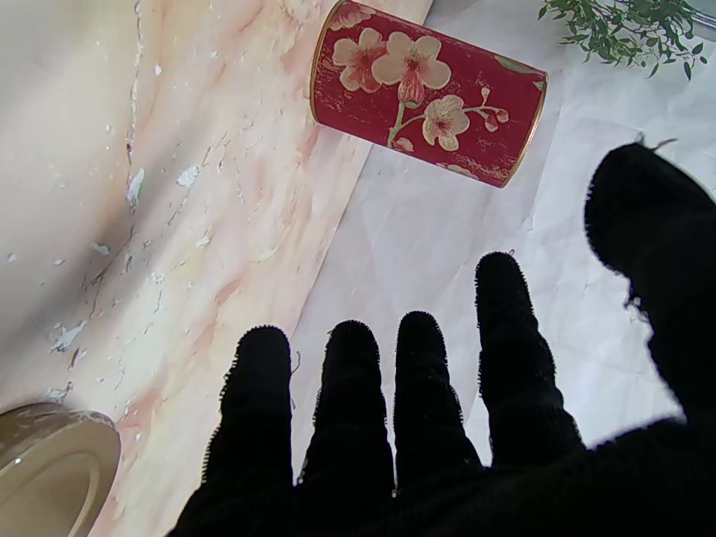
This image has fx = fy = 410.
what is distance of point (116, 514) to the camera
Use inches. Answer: 10.1
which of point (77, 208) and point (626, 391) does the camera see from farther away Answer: point (626, 391)
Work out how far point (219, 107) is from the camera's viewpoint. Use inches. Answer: 8.9
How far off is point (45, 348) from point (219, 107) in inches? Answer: 5.3
